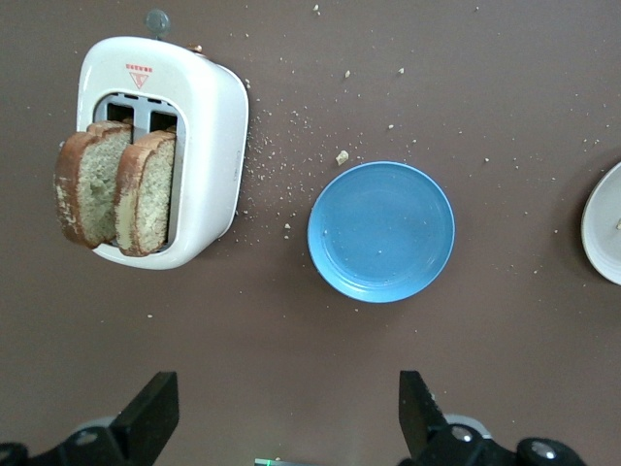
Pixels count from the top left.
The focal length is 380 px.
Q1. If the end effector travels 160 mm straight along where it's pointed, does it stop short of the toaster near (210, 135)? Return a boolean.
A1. true

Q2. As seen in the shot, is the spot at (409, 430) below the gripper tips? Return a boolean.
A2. true

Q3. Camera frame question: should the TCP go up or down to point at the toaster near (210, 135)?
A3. up

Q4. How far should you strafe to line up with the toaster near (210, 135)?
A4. left 89 mm

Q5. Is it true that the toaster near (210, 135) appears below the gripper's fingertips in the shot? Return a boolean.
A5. false

